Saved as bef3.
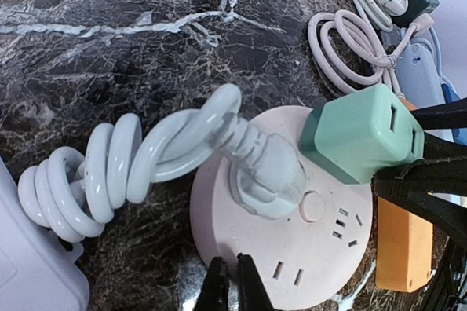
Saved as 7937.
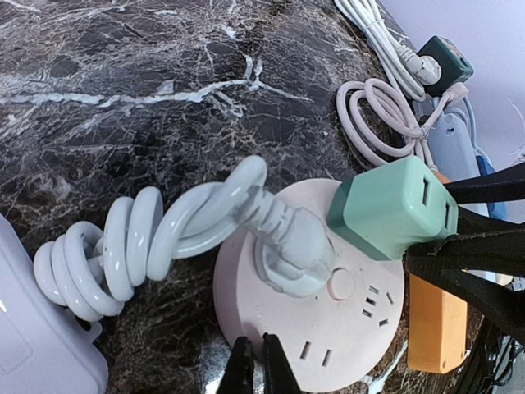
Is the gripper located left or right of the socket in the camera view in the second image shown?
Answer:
Left
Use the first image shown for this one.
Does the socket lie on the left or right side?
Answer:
Right
